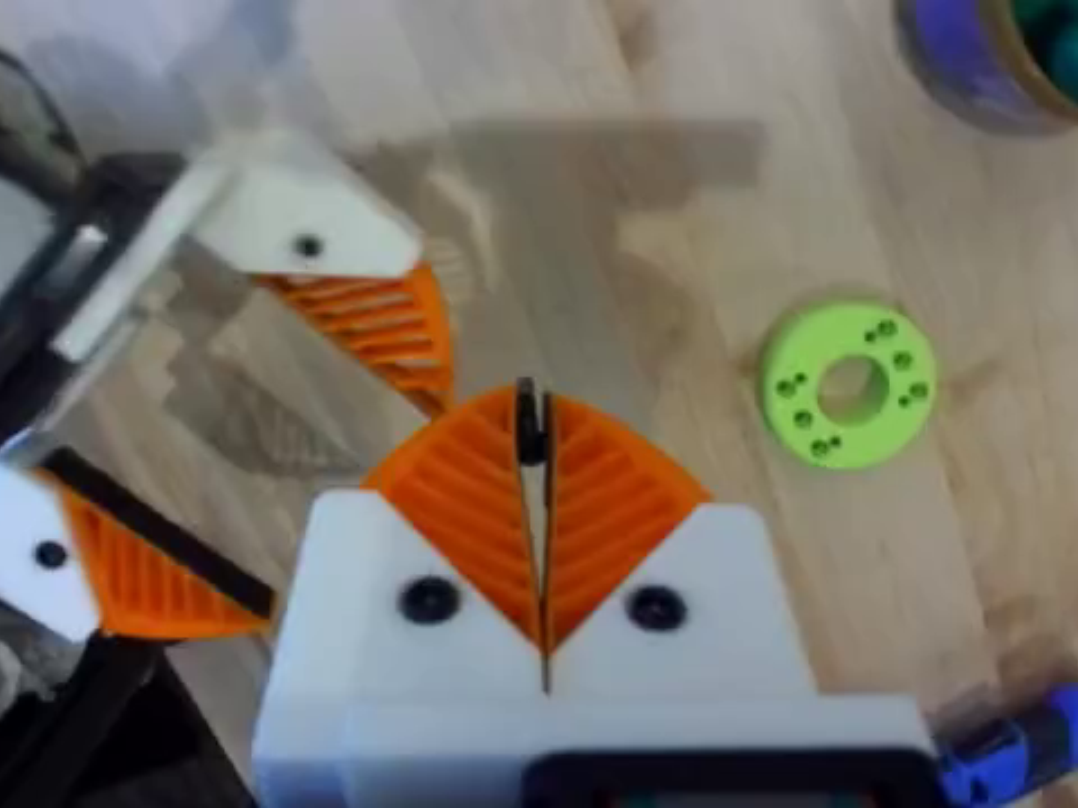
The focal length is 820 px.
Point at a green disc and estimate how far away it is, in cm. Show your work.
Position in the image: (847, 434)
Edges: (757, 384), (935, 384)
Size in the image = 935 - 757 = 178 px
Physical size ≈ 9.1 cm
Distance from the camera = focal length · physical size / size in the image = 820 · 9.1 / 178 = 41.9 cm
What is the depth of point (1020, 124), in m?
0.404
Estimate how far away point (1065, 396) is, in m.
0.446
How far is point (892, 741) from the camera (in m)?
0.106
